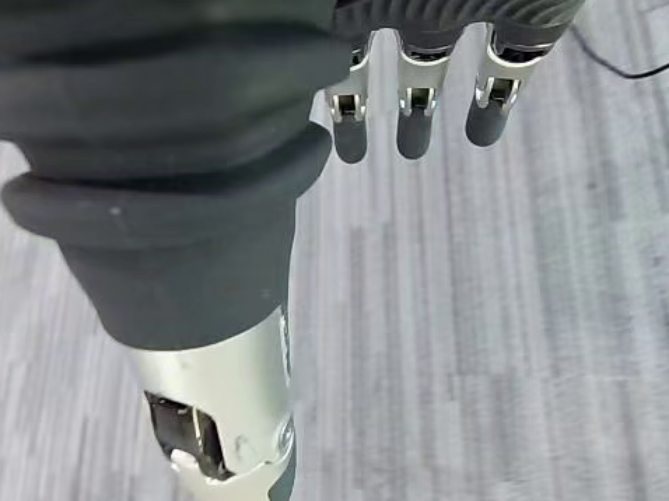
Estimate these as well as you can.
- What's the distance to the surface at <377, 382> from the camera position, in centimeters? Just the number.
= 71.9
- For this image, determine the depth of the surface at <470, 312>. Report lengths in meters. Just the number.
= 0.668
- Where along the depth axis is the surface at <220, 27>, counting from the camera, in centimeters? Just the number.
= 3.9
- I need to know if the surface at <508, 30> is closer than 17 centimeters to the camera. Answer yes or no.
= yes
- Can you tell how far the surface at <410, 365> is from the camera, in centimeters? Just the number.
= 69.8
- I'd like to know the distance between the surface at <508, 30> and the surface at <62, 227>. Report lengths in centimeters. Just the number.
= 10.1
